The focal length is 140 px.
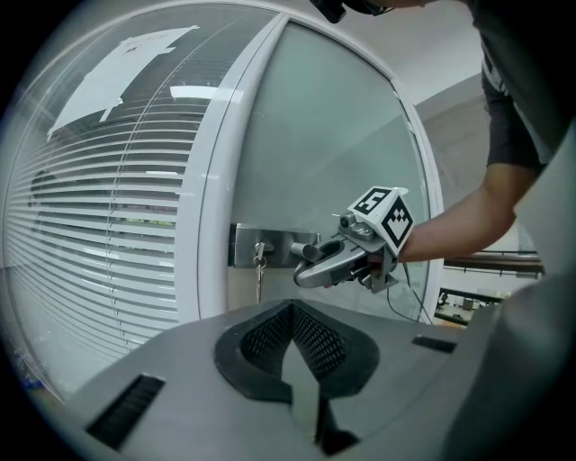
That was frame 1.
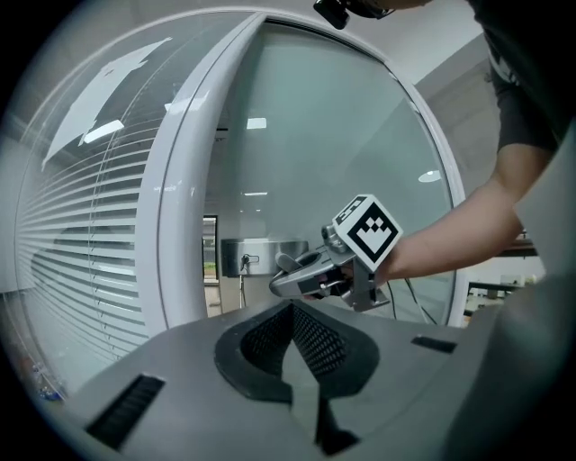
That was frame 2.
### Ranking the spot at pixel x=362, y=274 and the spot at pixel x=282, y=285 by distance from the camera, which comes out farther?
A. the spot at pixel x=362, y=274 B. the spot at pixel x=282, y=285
B. the spot at pixel x=282, y=285

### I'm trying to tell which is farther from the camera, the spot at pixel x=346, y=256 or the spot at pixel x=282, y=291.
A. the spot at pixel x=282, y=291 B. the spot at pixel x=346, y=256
A. the spot at pixel x=282, y=291

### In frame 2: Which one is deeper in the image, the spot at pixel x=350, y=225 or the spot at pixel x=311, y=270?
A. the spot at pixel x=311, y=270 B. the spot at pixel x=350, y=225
A. the spot at pixel x=311, y=270

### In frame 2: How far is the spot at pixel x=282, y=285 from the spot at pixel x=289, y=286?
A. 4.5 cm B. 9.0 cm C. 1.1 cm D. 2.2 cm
C. 1.1 cm

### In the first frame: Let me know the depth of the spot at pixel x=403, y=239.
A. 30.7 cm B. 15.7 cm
B. 15.7 cm

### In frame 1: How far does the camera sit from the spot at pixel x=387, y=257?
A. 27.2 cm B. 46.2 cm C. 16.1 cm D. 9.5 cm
C. 16.1 cm

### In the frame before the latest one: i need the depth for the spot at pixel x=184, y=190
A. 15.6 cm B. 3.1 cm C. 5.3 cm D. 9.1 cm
A. 15.6 cm

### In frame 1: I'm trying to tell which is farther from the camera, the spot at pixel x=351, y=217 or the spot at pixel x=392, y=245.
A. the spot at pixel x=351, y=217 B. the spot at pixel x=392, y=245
A. the spot at pixel x=351, y=217

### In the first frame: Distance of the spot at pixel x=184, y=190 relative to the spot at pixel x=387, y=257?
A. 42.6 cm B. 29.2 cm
B. 29.2 cm

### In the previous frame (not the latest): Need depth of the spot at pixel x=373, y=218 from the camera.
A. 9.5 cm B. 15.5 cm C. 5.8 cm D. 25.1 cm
B. 15.5 cm

